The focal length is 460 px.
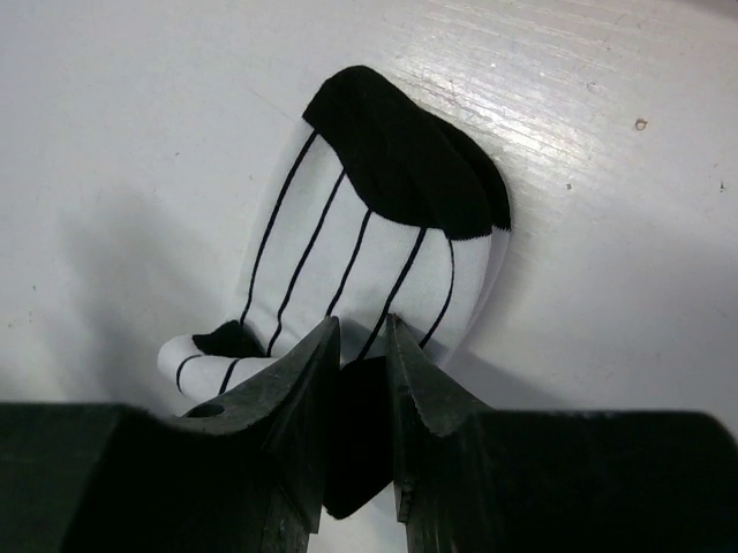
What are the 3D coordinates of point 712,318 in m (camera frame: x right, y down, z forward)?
(0.082, 0.011, 0.110)

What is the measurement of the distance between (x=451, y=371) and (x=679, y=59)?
102 mm

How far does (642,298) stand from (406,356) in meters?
0.063

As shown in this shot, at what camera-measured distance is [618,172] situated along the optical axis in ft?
0.380

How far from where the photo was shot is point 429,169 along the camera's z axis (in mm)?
122

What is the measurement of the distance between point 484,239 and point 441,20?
0.221 feet

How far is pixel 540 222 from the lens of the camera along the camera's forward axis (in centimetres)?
12.6

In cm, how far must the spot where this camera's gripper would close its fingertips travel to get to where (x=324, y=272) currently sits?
2.3

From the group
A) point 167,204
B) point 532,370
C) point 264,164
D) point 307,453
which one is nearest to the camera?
point 307,453

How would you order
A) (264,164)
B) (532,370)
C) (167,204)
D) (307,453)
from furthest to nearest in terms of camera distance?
(167,204) > (264,164) > (532,370) > (307,453)

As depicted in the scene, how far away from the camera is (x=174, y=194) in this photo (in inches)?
7.40

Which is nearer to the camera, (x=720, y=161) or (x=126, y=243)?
(x=720, y=161)

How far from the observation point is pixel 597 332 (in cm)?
12.2

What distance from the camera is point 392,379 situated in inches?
4.62

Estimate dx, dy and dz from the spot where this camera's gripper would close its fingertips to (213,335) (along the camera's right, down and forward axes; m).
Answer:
(-0.054, 0.004, 0.013)

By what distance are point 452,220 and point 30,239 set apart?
9.33 inches

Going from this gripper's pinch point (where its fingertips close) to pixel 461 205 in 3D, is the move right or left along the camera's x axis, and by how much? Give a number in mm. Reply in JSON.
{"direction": "right", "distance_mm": 27}

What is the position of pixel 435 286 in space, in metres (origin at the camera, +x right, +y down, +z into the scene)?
(0.016, 0.004, 0.131)

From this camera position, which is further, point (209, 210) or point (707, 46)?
point (209, 210)

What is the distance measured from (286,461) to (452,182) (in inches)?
3.09

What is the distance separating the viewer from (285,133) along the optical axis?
0.160m

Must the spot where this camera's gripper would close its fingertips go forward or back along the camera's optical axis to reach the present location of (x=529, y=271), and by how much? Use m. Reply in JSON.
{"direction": "back", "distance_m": 0.021}

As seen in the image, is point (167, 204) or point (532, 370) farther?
point (167, 204)

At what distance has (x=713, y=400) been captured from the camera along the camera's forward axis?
111 millimetres

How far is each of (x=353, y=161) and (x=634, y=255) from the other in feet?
0.268

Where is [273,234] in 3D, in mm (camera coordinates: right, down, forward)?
(-37, -14, 159)

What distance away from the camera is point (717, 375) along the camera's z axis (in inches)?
4.35
